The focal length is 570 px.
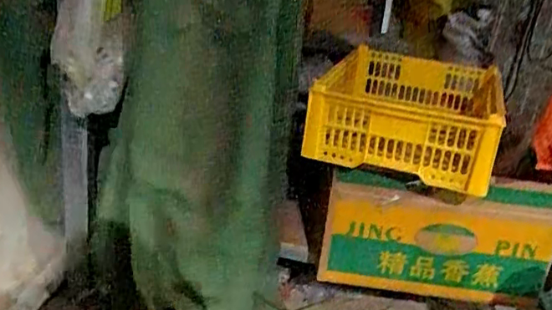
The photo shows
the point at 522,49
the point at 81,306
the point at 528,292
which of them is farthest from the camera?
the point at 522,49

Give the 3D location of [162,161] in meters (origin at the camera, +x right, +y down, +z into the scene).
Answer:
(-0.234, 0.014, 1.176)

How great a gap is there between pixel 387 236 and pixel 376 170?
148 millimetres

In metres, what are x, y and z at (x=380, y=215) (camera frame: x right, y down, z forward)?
(0.200, 0.117, 1.096)

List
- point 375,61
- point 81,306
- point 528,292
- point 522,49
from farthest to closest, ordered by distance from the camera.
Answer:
point 522,49
point 375,61
point 81,306
point 528,292

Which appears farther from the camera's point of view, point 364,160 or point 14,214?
point 14,214

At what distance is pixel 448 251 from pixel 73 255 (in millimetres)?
819

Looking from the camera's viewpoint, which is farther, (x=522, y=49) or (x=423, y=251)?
(x=522, y=49)

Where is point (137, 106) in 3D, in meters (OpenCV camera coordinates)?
(-0.255, -0.089, 1.052)

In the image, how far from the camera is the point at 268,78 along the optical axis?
4.327ft

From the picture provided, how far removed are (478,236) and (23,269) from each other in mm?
996

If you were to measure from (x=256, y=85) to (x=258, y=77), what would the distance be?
26 mm

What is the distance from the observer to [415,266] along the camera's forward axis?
113.3cm

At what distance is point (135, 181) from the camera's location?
1.201 meters

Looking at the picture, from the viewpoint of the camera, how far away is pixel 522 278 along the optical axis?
3.720 feet

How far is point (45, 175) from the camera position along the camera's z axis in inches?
51.00

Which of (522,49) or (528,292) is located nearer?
(528,292)

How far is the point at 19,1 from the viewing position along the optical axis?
0.983 m

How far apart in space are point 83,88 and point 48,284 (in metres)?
0.488

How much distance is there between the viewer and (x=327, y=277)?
1.188 metres

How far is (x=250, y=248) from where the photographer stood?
4.223ft

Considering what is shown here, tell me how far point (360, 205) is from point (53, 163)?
0.680m

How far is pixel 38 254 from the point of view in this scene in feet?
4.322
